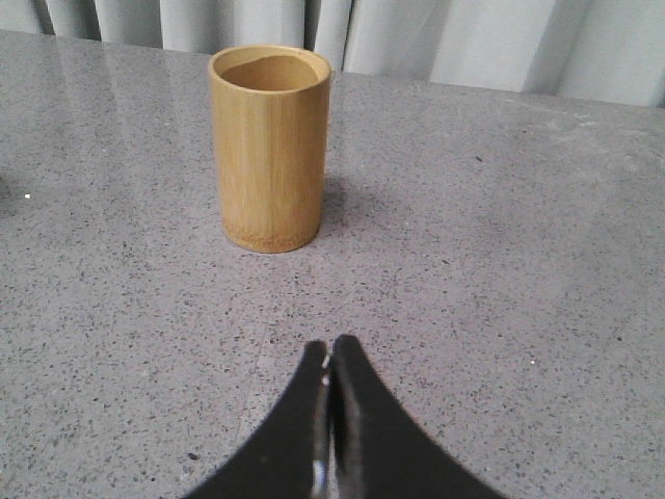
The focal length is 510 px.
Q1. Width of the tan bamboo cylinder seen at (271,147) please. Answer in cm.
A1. Approx. 7.6 cm.

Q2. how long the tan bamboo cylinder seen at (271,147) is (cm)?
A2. Approx. 15.1 cm.

